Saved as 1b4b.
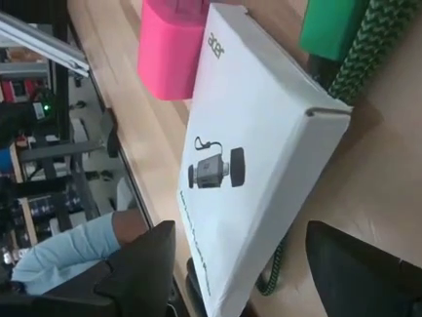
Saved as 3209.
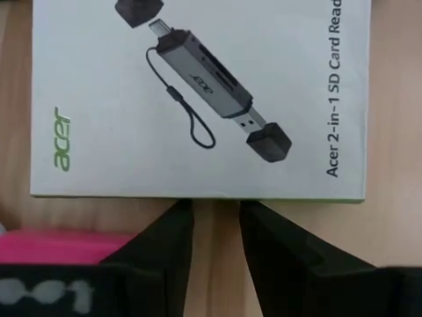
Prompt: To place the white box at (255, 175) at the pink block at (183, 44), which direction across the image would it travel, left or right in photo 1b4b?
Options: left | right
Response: left

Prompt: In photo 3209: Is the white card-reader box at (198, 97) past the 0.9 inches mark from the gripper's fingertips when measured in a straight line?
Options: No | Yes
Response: Yes

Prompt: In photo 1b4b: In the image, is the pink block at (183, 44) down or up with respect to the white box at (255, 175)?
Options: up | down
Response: up

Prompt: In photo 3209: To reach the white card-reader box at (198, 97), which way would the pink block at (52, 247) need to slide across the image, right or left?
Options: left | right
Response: right

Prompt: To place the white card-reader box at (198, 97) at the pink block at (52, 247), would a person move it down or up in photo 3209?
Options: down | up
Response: down

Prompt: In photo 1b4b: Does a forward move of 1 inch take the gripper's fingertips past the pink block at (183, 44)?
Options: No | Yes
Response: No

